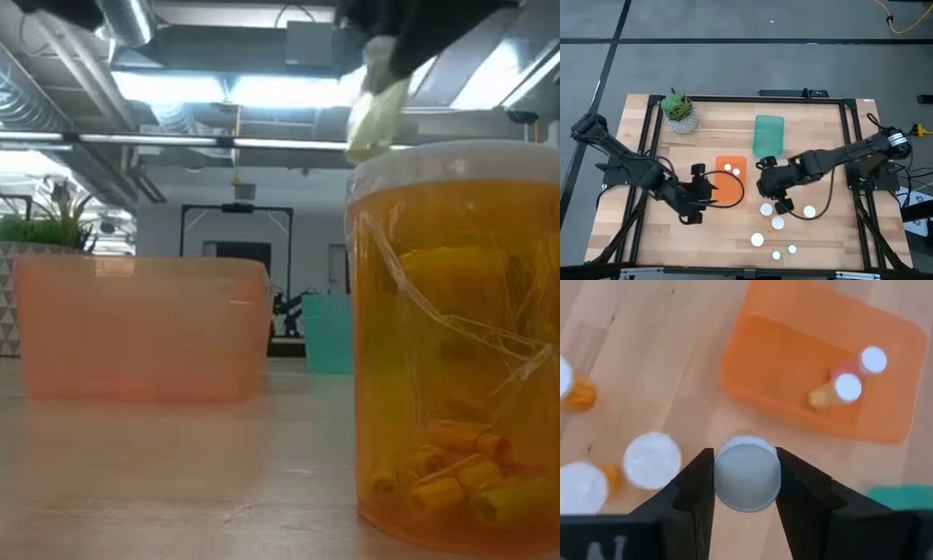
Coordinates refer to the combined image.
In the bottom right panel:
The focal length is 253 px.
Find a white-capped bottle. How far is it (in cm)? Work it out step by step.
Pixel: (747, 475)
Endpoints: (747, 435), (747, 512)
Size in pixels = 512 - 435 = 77 px
Actual size ≈ 2.7 cm
Depth = focal length * actual size / size in pixels = 253 * 2.7 / 77 = 8.9 cm
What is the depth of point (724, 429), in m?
0.278
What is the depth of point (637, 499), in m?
0.257
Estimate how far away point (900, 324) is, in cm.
29.6
